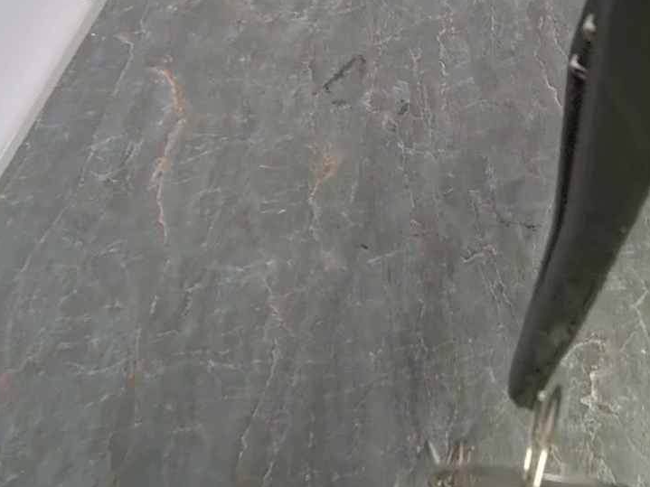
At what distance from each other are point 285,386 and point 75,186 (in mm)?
269

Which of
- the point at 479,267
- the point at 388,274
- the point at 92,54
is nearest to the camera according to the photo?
the point at 479,267

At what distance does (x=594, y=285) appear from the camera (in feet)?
0.307

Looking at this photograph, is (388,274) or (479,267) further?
(388,274)

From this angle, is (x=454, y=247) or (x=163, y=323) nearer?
(x=454, y=247)

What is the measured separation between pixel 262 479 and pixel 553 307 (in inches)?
12.65

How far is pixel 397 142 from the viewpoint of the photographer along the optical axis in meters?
0.453

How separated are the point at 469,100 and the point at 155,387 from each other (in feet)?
0.909

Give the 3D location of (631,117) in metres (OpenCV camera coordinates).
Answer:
(0.045, -0.017, 0.081)

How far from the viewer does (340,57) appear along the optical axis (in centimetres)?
51.5

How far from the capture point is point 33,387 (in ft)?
1.628

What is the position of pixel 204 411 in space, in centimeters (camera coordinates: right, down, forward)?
(-6.6, 9.5, 42.8)

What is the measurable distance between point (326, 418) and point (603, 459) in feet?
0.533

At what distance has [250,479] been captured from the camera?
394 mm

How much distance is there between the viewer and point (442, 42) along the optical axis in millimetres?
476

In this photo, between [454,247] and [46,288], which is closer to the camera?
[454,247]

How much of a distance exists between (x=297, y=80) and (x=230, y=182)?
96 mm

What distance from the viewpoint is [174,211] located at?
515 millimetres

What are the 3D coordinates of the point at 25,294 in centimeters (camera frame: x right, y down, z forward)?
(-20.6, 3.1, 53.9)

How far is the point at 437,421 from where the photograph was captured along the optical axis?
35.5 cm

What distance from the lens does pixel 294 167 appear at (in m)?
0.484

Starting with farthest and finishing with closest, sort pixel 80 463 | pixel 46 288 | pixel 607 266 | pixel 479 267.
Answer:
pixel 46 288, pixel 80 463, pixel 479 267, pixel 607 266

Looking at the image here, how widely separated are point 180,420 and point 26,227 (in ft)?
0.755
